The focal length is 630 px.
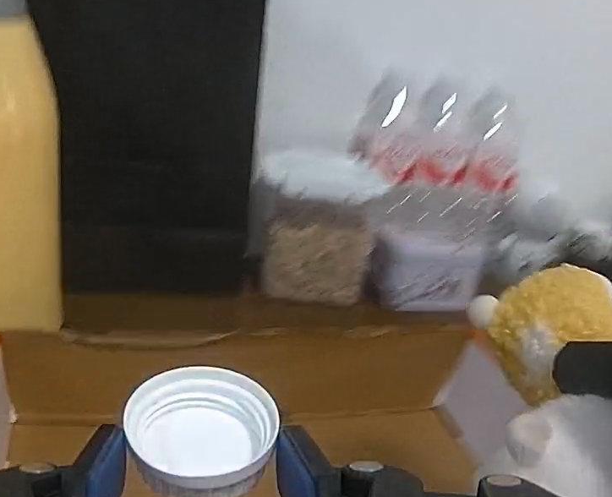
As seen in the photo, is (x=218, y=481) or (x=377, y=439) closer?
(x=218, y=481)

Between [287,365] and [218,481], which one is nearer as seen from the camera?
[218,481]

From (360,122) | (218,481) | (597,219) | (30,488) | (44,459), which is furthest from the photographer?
(597,219)

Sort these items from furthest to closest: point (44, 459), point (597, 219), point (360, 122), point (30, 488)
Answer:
point (597, 219)
point (360, 122)
point (44, 459)
point (30, 488)

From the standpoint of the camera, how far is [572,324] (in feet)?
0.75

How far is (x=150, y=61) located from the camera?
0.53 meters

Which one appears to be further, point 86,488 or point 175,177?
point 175,177

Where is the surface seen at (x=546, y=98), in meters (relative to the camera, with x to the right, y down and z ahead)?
(0.308, -0.189, 0.747)

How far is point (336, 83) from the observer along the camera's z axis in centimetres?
68.5

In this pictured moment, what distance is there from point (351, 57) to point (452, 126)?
140 millimetres

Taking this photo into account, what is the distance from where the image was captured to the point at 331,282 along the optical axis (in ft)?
2.00

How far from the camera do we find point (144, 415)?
15.2 centimetres

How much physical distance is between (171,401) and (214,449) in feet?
0.06

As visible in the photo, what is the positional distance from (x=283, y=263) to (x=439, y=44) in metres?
0.32

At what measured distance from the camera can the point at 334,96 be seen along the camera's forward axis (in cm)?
68.9

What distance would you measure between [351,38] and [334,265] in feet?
0.84

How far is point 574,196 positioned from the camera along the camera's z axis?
0.81 m

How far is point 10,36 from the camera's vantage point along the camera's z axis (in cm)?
39.3

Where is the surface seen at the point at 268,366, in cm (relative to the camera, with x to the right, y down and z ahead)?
(-2.4, 7.7, 41.1)

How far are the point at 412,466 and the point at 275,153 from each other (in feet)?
1.15

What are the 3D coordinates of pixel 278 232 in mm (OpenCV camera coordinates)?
(-26, -15, 593)

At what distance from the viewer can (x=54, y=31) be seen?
19.85 inches

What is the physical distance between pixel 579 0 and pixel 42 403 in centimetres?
74.7
